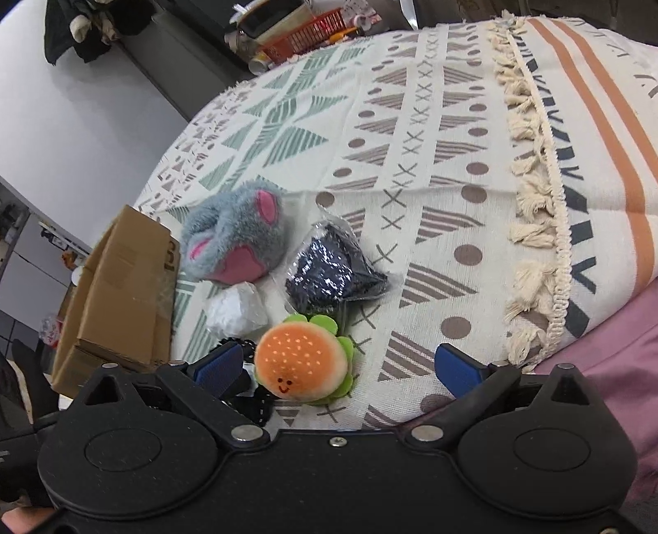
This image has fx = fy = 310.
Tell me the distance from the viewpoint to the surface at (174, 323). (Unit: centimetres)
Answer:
The depth is 29.2 cm.
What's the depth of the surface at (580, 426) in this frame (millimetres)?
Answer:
It's roughly 46 mm from the lens.
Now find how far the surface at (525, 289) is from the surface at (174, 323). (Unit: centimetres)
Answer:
31.8 cm
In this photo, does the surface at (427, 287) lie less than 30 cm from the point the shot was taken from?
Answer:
yes
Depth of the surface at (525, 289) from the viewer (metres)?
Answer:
0.144 m, roughly.
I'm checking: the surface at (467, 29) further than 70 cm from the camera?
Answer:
no
